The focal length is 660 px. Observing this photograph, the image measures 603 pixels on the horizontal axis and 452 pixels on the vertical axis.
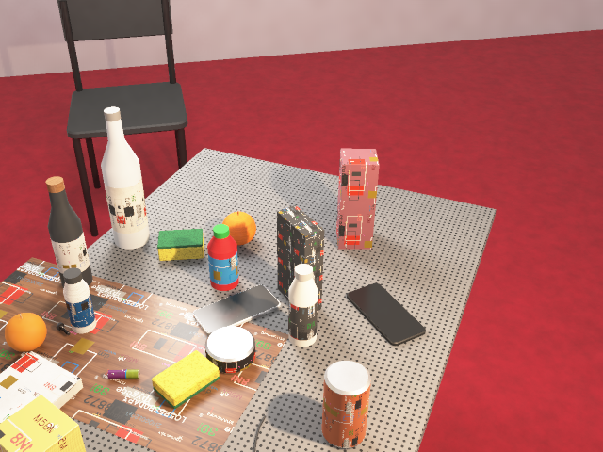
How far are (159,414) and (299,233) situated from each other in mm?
373

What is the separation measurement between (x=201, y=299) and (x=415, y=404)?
0.44 m

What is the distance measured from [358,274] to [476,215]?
14.04 inches

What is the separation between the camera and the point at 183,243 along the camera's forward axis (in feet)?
4.39

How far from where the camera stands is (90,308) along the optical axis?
3.793ft

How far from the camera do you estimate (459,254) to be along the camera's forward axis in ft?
4.53

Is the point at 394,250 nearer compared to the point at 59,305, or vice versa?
the point at 59,305

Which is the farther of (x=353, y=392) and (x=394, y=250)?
(x=394, y=250)

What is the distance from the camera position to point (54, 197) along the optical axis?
1.16 meters

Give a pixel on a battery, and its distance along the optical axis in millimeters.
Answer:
(123, 374), 1073 millimeters

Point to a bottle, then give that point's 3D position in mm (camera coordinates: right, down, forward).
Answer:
(78, 301), at (-387, 132, 1128)

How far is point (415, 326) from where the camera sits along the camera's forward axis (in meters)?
1.19

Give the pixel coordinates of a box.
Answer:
(356, 198)

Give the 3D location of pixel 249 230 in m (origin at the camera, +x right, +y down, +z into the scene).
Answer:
(-0.109, 0.009, 1.365)

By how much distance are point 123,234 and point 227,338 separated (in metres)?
0.39

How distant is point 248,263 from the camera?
134.7 cm

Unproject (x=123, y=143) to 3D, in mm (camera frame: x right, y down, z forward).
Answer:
(-347, -161, 1276)

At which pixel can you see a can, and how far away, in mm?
(346, 403), 919 mm

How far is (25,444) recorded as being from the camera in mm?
733

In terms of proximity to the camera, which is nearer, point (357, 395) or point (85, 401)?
point (357, 395)

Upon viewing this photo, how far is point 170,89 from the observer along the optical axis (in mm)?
2660
